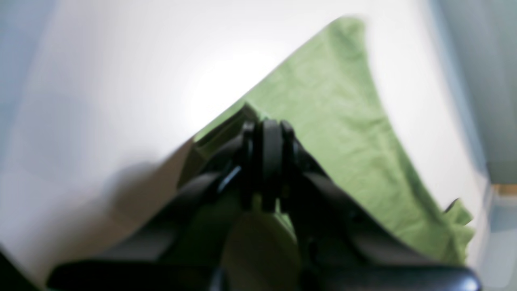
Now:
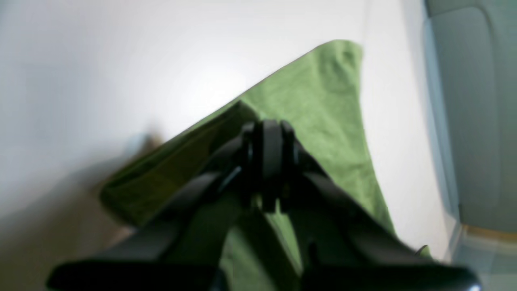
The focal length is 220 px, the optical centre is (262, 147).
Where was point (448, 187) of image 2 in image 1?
[473, 147]
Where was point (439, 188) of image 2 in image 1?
[463, 146]
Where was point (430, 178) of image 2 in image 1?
[451, 136]
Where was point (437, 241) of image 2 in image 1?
[470, 199]
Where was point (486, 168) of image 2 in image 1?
[507, 123]
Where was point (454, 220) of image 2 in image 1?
[484, 179]
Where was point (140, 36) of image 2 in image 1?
[214, 14]
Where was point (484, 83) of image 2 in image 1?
[488, 40]
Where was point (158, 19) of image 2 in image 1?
[223, 3]
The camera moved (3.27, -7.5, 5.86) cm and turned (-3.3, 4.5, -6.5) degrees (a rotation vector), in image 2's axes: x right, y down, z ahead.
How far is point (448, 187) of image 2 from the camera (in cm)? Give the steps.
Same point in image 1: (473, 147)
Lens distortion: small
Without the rotation = (473, 147) rotated by (3.3, -4.5, 6.5) degrees = (441, 156)
Shift in y = 156 - 187 = -31 px
Pixels from centre = 156 - 147 = 9 px
Depth = (focal length * move down - pixels from centre * move ahead) / shift = (220 * (-7.5) - 9 * 5.86) / (-31) = (-1650 - 52.74) / (-31) = -1702.74 / (-31) = 54.9 cm
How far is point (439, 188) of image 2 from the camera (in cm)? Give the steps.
Same point in image 1: (463, 146)
Lens distortion: small
Without the rotation = (463, 146) rotated by (3.3, -4.5, 6.5) degrees = (433, 154)
Shift in y = 154 - 188 = -34 px
Pixels from centre = 154 - 147 = 7 px
Depth = (focal length * move down - pixels from centre * move ahead) / shift = (220 * (-7.5) - 7 * 5.86) / (-34) = (-1650 - 41.02) / (-34) = -1691.02 / (-34) = 49.7 cm
